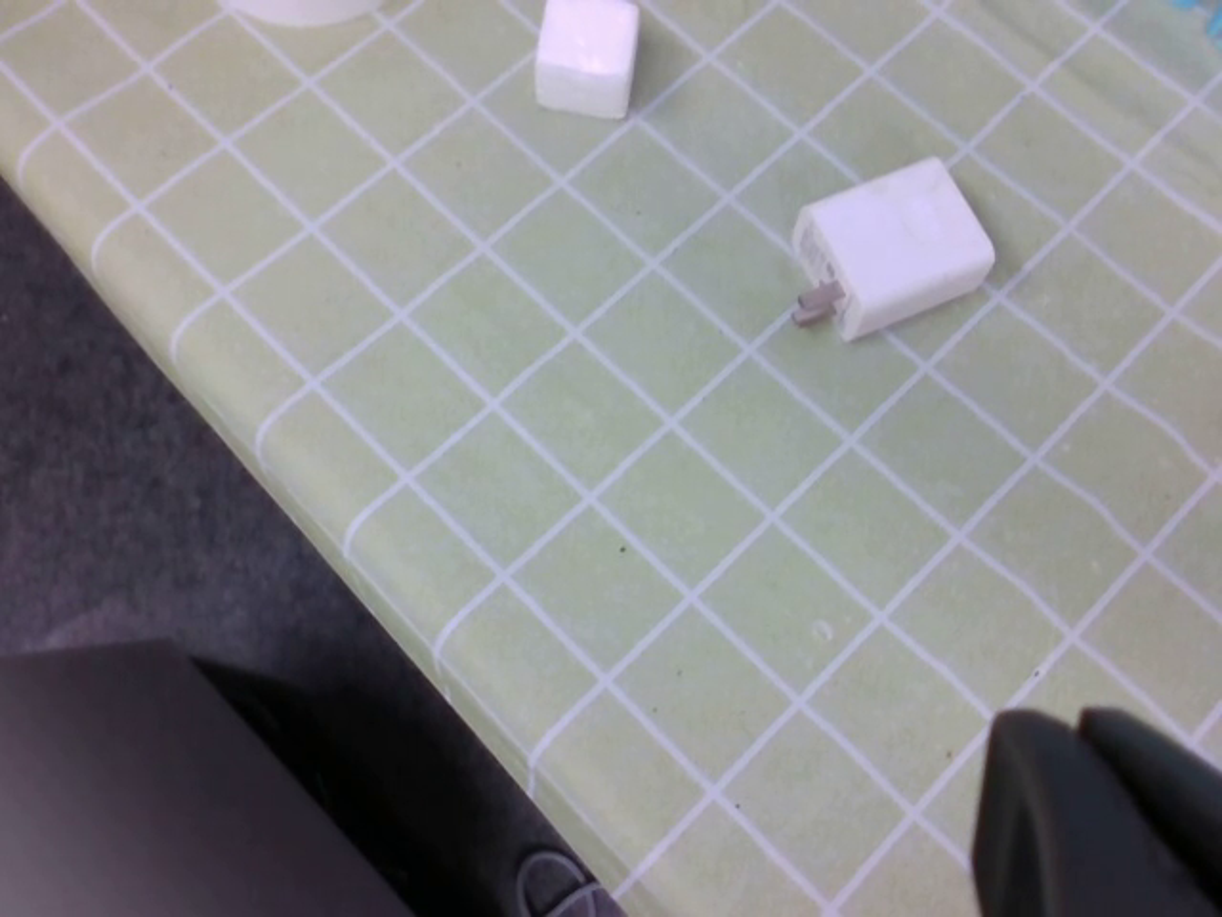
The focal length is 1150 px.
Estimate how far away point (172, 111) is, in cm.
42.9
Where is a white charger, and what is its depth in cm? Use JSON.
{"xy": [892, 247], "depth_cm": 38.7}
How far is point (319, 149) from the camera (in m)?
0.427
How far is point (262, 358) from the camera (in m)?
0.401
